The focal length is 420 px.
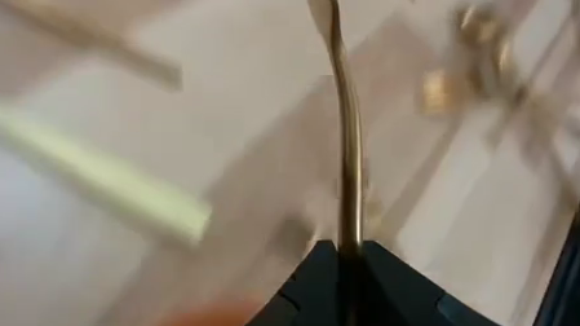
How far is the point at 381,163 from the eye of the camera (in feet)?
0.922

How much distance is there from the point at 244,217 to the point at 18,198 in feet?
0.344

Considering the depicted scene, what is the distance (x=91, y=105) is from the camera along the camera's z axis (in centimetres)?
21.5

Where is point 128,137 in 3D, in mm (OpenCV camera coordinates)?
(-82, -13, 218)

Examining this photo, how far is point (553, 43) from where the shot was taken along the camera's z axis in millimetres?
420

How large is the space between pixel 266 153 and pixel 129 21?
0.340ft

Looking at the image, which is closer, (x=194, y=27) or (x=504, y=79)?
(x=194, y=27)

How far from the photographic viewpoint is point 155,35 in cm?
24.1

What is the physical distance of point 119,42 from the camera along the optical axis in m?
0.231

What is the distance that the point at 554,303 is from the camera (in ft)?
1.007

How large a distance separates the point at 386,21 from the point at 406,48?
0.083ft

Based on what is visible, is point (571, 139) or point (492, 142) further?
point (571, 139)

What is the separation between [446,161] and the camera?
30.7 cm

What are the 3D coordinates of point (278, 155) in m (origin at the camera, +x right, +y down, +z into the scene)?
(-0.007, -0.004, 0.250)

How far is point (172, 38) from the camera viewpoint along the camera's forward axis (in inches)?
9.63

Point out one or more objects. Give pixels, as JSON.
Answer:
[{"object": "gold fork", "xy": [350, 145]}]

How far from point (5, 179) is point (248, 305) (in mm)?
127

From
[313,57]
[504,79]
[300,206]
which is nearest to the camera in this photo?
[300,206]
